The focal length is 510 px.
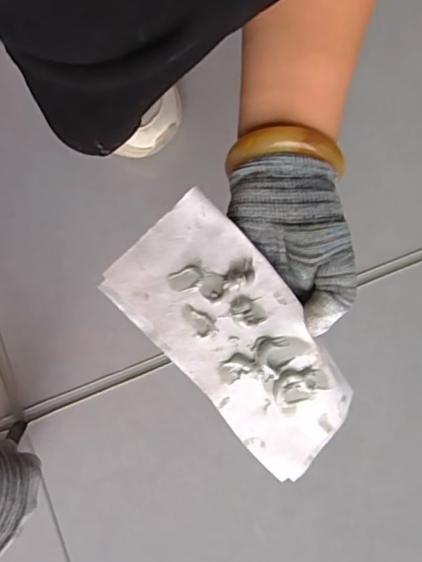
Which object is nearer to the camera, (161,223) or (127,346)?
(161,223)

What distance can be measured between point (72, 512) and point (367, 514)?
0.821ft

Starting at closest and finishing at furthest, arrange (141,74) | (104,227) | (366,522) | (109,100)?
(141,74), (109,100), (366,522), (104,227)

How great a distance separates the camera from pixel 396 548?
1.325ft

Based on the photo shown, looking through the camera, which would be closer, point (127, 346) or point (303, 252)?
point (303, 252)

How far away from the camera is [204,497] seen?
413 millimetres

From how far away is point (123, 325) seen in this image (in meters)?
0.460

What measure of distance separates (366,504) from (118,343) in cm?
25.5

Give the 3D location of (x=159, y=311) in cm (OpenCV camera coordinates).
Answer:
(-3.1, 2.0, 29.7)

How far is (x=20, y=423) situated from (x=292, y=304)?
27.0cm

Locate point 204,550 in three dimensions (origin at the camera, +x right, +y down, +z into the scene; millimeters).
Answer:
(-6, 227, 399)

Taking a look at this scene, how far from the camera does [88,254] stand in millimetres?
488

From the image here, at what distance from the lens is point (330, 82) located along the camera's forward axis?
31.4 centimetres

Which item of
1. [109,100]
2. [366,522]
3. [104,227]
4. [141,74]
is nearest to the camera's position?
[141,74]

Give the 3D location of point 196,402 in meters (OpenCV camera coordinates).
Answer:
(-0.014, 0.108, 0.433)

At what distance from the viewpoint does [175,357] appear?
0.964ft

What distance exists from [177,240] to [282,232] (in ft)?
0.207

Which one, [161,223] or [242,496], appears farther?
[242,496]

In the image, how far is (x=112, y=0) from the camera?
0.211m

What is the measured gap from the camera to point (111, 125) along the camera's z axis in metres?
0.382

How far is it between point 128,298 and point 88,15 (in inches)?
5.61

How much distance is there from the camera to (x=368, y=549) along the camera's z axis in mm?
402

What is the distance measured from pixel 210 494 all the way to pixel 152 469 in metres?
0.054
